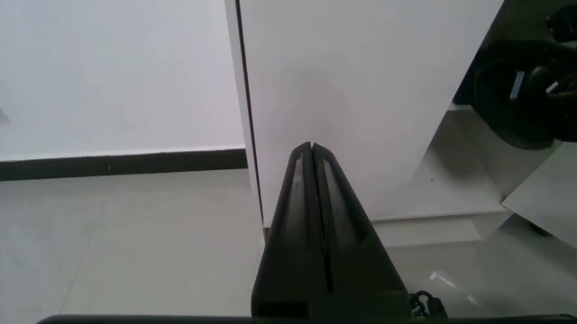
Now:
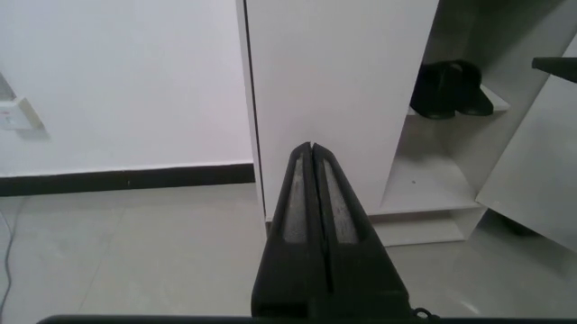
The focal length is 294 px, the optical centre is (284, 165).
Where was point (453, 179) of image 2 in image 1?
[478, 179]
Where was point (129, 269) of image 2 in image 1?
[111, 270]
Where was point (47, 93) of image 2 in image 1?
out of view
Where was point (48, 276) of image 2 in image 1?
[21, 276]
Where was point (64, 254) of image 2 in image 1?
[39, 250]
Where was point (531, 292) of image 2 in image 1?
[552, 303]
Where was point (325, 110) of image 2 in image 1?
[340, 111]
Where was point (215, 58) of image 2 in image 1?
[200, 27]
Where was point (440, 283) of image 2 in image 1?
[452, 292]
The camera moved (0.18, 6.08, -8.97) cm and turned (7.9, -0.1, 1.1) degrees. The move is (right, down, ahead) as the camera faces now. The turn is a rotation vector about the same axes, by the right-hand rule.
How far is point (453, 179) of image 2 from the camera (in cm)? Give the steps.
Same point in image 1: (478, 179)
Lens distortion: small
Corrected for the turn = (478, 179) rotated by (-7.9, 0.1, -1.1) degrees = (482, 216)
Parallax in y = 216 - 179 = 37 px
Pixels from centre = 216 - 165 = 51 px
Depth = (focal length * move down - pixels from centre * move ahead) / parallax = (294 * 6.08 - 51 * (-8.97)) / 37 = (1787.52 - (-457.47)) / 37 = 2244.99 / 37 = 60.7 cm
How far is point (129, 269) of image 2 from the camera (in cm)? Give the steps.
Same point in image 1: (111, 270)
Lens distortion: small
Corrected for the turn = (111, 270) rotated by (-7.9, 0.1, -1.1) degrees = (103, 322)
Parallax in y = 322 - 269 = 53 px
Pixels from centre = 322 - 165 = 157 px
Depth = (focal length * move down - pixels from centre * move ahead) / parallax = (294 * 6.08 - 157 * (-8.97)) / 53 = (1787.52 - (-1408.29)) / 53 = 3195.81 / 53 = 60.3 cm
